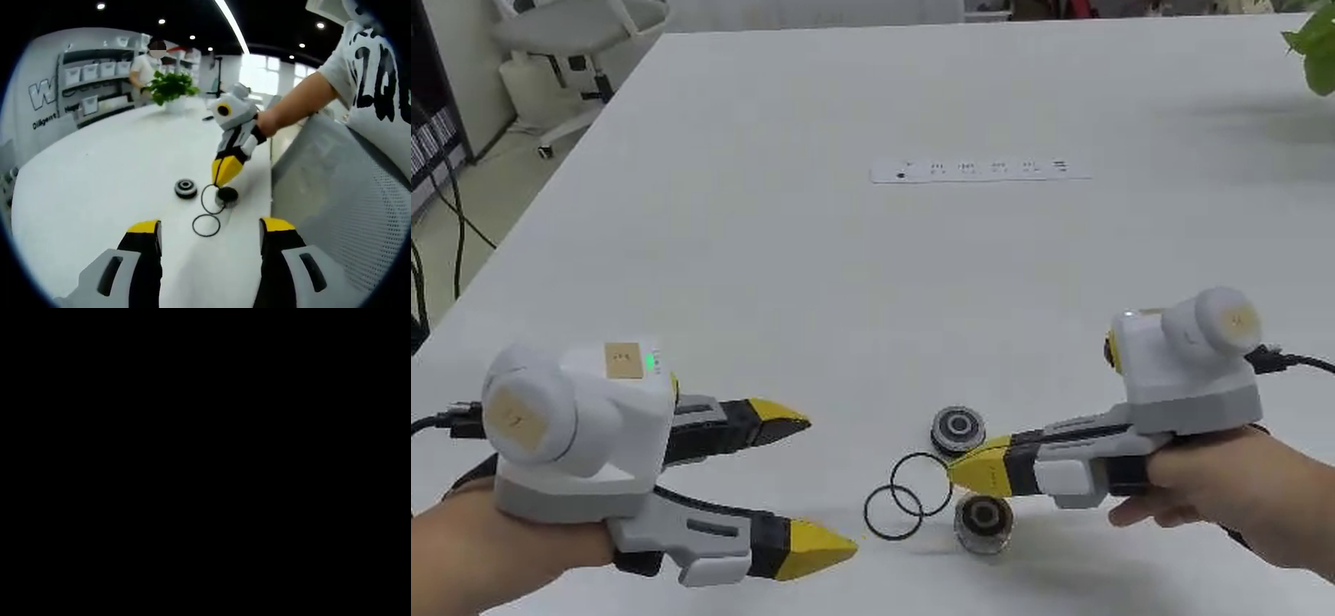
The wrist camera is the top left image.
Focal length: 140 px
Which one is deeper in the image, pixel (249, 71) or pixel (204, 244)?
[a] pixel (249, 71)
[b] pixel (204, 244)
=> a
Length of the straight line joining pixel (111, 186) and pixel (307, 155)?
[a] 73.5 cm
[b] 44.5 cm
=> b
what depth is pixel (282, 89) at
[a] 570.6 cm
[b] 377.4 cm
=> b
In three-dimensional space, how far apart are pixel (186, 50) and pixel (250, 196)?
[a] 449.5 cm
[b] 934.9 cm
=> a
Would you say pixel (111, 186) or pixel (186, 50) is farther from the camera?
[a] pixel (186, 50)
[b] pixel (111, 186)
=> a
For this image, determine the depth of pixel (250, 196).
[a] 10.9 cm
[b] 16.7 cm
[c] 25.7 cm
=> c
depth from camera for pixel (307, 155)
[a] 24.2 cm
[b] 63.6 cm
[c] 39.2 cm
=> a
